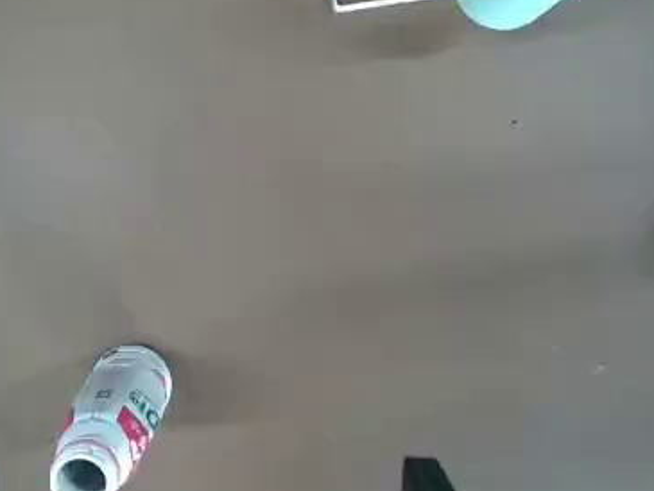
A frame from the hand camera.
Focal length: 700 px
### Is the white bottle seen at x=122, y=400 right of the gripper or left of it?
left

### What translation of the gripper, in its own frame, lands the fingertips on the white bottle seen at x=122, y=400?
left by 3.0 inches, down by 3.7 inches, forward by 11.8 inches

